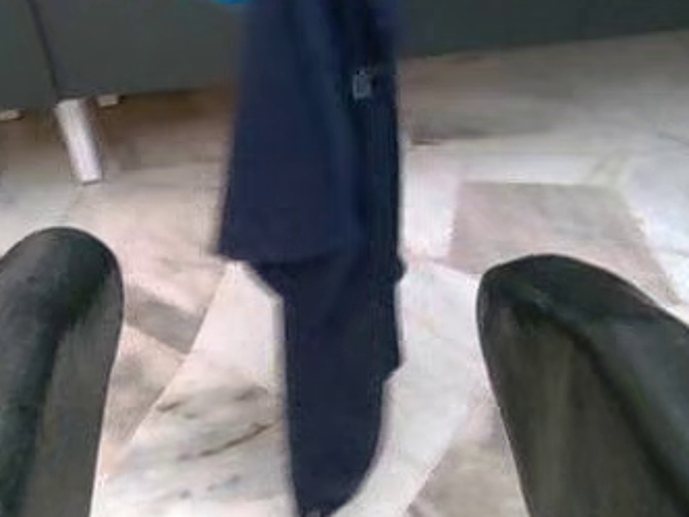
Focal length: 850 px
Okay, the point at <505, 297> versus the point at <28, 376>: which one's closer to the camera? the point at <28, 376>
Okay, the point at <318, 127> versus the point at <231, 480>: which one's closer to the camera? the point at <318, 127>
Okay, the point at <625, 171> versus the point at <438, 374>: which one's closer to the camera? the point at <438, 374>
Range to the point at <685, 167>? approximately 51.6 inches
Straight-line distance, the point at <438, 374> to the point at <28, 376>? approximately 39.7 inches
Let me check the distance from the point at <318, 127> to the point at <231, 480>. approximately 25.9 inches
